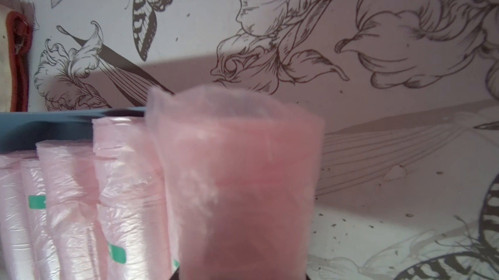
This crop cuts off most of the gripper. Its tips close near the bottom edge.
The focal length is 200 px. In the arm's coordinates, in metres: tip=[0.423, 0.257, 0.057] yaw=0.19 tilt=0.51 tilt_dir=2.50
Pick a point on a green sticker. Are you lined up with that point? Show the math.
Green sticker: pixel (36, 200)
Where the gripper would land: (263, 232)
Error right in the picture ≈ -0.166 m
Error up in the picture ≈ 0.016 m
Picture right, in the arm's axes = (cos(yaw), sin(yaw)) = (cos(0.19), sin(0.19)) = (0.982, 0.189)
Picture up, in the arm's axes = (-sin(yaw), cos(yaw)) = (-0.189, 0.982)
Move = error right × picture right + error up × picture up = -0.166 × (0.982, 0.189) + 0.016 × (-0.189, 0.982) = (-0.166, -0.016) m
Goal = tip + move = (0.423, 0.257) + (-0.166, -0.016) = (0.257, 0.241) m
Distance to move = √((-0.166)² + (-0.016)²) = 0.167 m
Lined up (within 0.02 m)? 0.167 ≥ 0.02, so no
